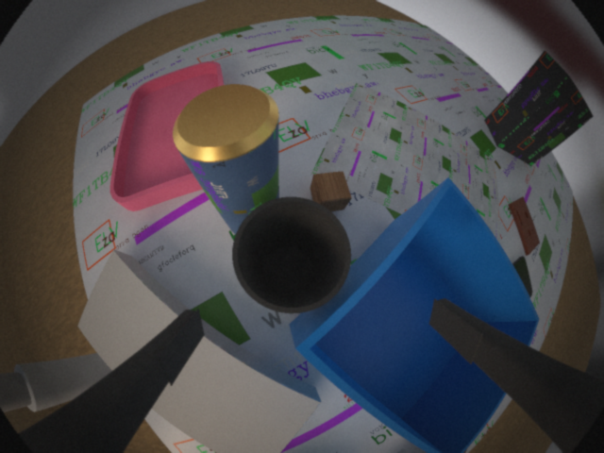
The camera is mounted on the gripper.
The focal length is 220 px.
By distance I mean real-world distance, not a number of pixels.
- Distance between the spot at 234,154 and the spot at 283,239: 108 mm
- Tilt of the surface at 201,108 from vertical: 90°
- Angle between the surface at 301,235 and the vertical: 6°
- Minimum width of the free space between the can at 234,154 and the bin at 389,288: 75 mm
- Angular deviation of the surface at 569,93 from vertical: 0°
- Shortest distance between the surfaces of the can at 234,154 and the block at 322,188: 36 mm
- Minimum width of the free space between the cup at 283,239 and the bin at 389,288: 5 mm
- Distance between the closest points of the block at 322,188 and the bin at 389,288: 45 mm
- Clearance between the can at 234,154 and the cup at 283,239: 7 mm
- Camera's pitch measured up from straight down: 19°
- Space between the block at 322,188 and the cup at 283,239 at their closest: 35 mm
